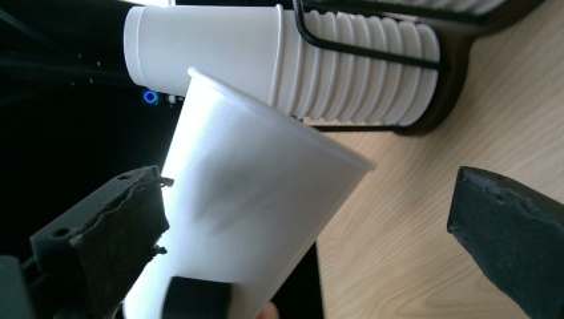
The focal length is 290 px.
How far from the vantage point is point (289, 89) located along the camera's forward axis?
0.213 metres

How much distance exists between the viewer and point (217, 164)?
0.094 meters

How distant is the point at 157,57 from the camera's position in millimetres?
204

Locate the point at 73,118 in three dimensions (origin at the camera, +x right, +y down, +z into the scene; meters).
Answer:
(-0.922, -0.178, 1.275)

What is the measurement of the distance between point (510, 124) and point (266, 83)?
15.9 centimetres

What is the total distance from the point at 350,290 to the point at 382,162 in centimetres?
18.2

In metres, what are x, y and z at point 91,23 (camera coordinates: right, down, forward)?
(-0.851, -0.609, 1.283)

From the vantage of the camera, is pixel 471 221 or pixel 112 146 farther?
pixel 112 146

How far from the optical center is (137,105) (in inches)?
55.21

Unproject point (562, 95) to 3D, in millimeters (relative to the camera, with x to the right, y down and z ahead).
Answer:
(147, -33, 150)

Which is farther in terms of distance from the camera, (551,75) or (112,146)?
(112,146)

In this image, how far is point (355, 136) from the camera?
1.327ft

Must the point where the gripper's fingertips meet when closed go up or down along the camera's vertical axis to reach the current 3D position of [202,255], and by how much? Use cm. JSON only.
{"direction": "down", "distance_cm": 3.4}

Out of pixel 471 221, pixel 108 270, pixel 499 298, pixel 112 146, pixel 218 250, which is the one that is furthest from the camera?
pixel 112 146

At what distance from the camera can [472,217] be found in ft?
0.264

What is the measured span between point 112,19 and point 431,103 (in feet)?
4.991

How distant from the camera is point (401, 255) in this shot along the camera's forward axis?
27.8 cm

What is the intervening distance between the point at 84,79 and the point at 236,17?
1531 mm

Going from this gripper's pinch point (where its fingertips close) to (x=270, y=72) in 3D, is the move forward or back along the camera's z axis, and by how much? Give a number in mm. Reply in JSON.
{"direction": "forward", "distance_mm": 93}

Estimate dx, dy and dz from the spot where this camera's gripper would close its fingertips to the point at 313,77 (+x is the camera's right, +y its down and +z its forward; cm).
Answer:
(1.4, -6.5, 9.6)

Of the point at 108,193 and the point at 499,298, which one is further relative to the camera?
the point at 499,298

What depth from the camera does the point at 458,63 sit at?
21.0 centimetres

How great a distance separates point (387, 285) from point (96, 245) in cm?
30.2

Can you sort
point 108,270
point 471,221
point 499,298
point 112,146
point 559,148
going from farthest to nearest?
point 112,146, point 499,298, point 559,148, point 471,221, point 108,270

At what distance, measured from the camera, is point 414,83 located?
219 millimetres

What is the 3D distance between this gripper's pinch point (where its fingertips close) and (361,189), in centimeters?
28.3

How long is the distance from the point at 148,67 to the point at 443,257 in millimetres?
264
